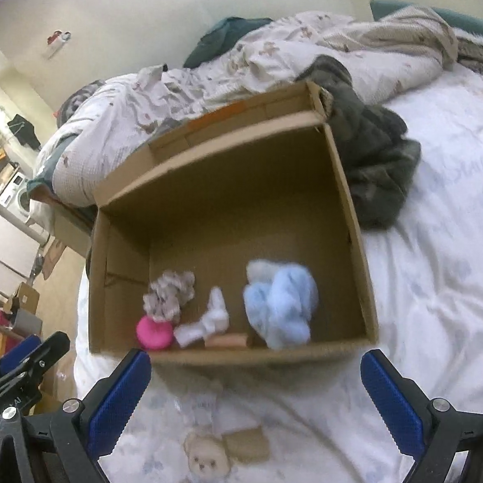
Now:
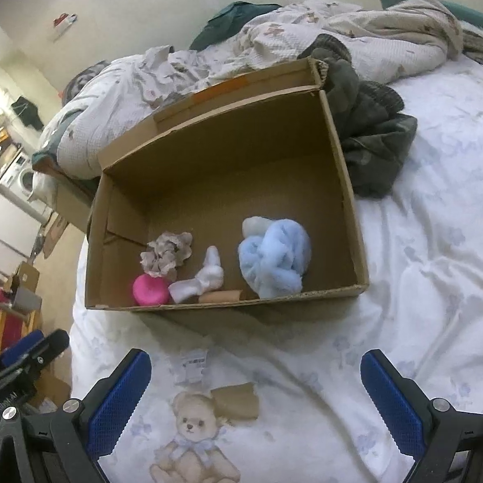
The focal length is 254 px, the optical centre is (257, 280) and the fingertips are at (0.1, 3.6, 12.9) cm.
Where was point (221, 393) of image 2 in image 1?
[231, 435]
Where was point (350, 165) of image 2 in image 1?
[356, 202]
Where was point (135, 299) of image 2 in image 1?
[140, 342]
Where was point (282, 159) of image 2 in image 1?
[284, 194]
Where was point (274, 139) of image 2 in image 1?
[276, 175]
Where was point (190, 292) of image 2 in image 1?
[195, 335]
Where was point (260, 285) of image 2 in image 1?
[267, 333]
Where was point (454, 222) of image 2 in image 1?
[460, 254]
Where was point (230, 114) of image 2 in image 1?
[230, 149]
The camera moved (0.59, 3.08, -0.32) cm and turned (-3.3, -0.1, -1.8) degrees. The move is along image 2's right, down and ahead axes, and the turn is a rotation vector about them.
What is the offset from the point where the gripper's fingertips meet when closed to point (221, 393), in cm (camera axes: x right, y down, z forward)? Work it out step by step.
Match in image 1: (231, 435)
Lens distortion: too large to triangulate
Depth by eye ≈ 23.9 cm
Right of the camera ≈ -3.8 cm
Down from the camera ≈ 11.5 cm
From the fingertips = (right, down, depth) − fingertips = (-3.8, 11.5, 23.9) − (0.1, 3.6, 12.9) = (-3.9, 7.9, 11.0) cm
Is that point where the fingertips would close? no
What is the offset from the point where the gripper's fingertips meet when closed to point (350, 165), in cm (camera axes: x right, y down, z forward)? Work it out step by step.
Match in image 1: (356, 202)
Lens distortion: too large to triangulate
Depth by eye ≈ 25.5 cm
Right of the camera ≈ 10.6 cm
Down from the camera ≈ -13.1 cm
From the fingertips = (right, down, depth) − fingertips = (10.6, -13.1, 25.5) − (0.1, 3.6, 12.9) = (10.5, -16.7, 12.6) cm
Is that point where the fingertips would close? no
